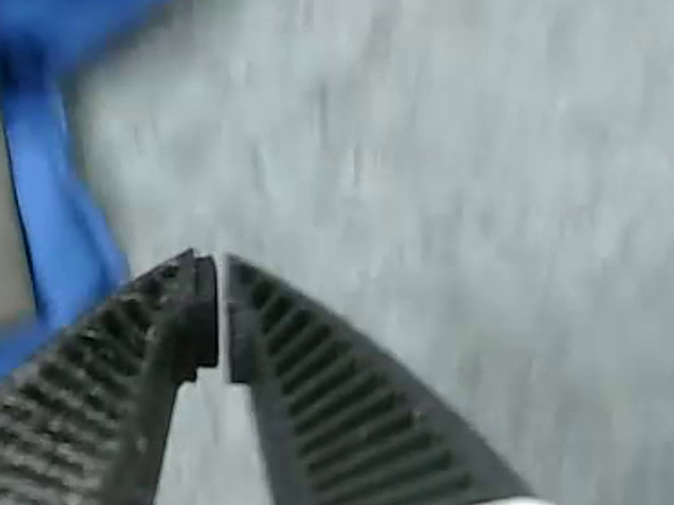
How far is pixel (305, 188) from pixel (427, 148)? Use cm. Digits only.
4.3

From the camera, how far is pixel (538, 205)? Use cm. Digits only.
26.2

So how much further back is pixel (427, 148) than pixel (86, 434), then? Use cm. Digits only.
17.9

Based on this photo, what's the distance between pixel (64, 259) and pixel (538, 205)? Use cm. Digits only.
14.6

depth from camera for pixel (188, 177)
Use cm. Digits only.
26.5

